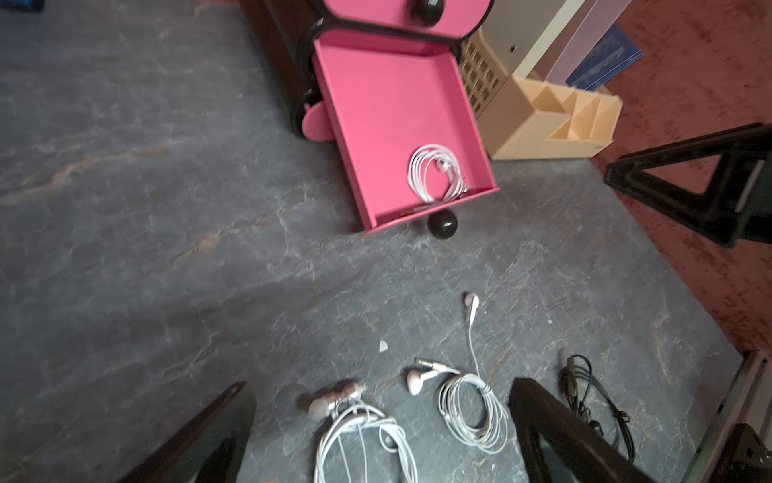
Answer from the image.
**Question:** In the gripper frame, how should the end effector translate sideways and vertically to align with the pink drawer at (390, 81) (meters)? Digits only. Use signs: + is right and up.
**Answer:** (0.008, 0.098)

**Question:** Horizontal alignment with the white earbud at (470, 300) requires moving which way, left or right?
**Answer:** right

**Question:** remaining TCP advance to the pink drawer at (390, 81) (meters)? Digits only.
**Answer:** 0.271

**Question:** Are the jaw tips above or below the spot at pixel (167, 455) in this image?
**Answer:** above

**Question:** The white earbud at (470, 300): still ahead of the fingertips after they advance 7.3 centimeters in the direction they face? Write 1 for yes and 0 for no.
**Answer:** 1

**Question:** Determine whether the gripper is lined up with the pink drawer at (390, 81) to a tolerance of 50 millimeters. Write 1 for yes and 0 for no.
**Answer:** 0

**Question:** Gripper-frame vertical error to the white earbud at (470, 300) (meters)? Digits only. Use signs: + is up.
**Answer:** -0.095

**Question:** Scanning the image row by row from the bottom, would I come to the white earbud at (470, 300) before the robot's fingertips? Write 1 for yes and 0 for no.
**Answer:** 0

